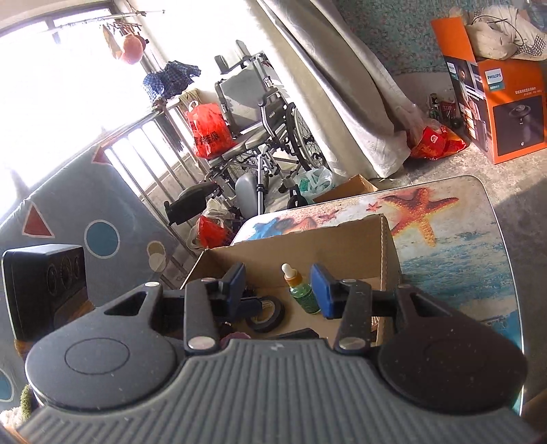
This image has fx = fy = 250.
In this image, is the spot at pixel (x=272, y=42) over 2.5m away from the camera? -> No.
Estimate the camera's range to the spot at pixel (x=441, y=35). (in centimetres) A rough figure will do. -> 90cm.
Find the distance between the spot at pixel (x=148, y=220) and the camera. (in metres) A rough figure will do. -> 1.49m.
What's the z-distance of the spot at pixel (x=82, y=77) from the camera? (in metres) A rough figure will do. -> 1.35m.
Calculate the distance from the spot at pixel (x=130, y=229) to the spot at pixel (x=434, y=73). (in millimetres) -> 2262mm.
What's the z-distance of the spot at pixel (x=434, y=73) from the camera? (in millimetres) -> 1362mm.
